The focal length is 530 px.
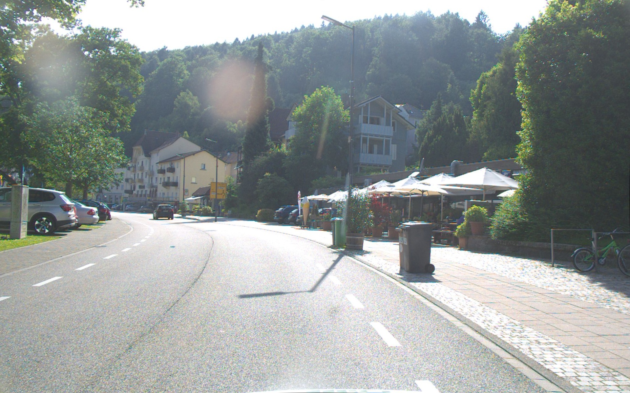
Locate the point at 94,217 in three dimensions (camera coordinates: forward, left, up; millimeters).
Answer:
(25175, 10696, -1105)

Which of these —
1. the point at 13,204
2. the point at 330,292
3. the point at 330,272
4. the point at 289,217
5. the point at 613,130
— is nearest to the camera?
the point at 330,292

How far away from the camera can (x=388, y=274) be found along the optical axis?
1099cm

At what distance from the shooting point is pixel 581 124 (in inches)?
572

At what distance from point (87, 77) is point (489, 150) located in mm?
40722

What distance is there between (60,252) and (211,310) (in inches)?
354

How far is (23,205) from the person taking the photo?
16822 millimetres

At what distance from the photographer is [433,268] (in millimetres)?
11238

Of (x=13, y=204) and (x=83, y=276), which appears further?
(x=13, y=204)

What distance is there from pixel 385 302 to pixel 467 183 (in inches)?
556

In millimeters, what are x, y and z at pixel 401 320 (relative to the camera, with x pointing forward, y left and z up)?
(6729, -1035, -1536)

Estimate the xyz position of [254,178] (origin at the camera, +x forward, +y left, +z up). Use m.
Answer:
(60.29, 7.51, 1.63)

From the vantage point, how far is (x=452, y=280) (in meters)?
10.3

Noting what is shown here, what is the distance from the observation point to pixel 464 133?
55041 millimetres

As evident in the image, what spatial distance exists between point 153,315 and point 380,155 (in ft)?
180

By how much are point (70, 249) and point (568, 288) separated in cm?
1309

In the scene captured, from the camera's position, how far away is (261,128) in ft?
226

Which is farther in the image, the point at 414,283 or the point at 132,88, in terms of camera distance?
the point at 132,88

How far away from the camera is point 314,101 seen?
5685 centimetres

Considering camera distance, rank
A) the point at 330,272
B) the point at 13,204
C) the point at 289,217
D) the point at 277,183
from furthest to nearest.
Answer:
the point at 277,183 > the point at 289,217 > the point at 13,204 > the point at 330,272

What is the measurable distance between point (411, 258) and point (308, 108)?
4691cm

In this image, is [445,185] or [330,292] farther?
[445,185]

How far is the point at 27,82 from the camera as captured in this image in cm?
5408
